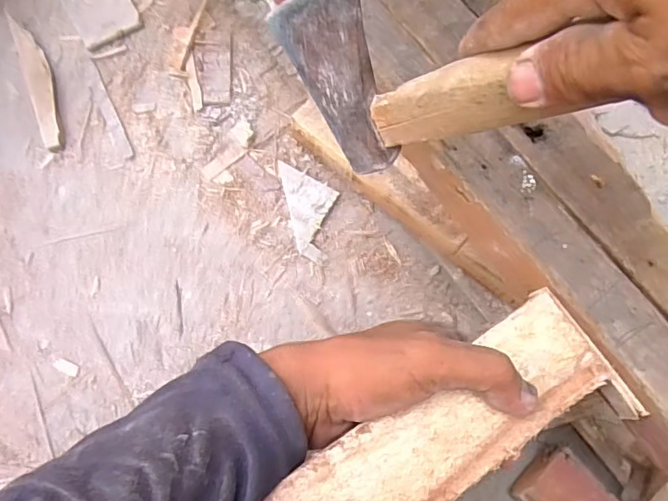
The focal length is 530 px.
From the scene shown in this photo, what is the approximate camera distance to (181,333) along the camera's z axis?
53.9 centimetres

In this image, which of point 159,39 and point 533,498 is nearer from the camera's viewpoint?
point 533,498

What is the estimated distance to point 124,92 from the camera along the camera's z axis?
2.005 ft

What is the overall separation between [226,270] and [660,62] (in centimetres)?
46.0

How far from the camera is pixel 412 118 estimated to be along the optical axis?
0.27 meters

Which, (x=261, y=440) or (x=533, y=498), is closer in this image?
(x=261, y=440)

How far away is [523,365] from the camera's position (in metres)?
0.29

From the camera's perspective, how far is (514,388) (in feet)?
0.88

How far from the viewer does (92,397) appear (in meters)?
0.52

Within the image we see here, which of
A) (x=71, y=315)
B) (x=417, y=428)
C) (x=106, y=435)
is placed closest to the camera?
(x=106, y=435)

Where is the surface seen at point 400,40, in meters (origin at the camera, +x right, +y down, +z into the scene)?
(0.045, -0.141, 0.357)

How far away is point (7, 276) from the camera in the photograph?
0.55 meters

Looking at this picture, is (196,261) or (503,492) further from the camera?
(196,261)

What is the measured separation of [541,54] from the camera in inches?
7.84

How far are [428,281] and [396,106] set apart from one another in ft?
1.03

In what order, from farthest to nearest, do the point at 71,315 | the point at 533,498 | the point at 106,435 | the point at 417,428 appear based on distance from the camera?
the point at 71,315
the point at 533,498
the point at 417,428
the point at 106,435

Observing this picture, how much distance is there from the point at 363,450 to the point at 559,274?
0.15 metres

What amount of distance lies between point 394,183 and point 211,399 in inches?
12.81

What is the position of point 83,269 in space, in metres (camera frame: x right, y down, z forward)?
(-0.262, 0.020, 0.558)

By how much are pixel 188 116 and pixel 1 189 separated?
0.703 ft

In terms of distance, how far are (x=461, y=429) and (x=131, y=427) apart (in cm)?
16.5

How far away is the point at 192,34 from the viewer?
2.056ft

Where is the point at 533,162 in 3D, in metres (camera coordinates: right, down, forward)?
(0.190, -0.084, 0.507)
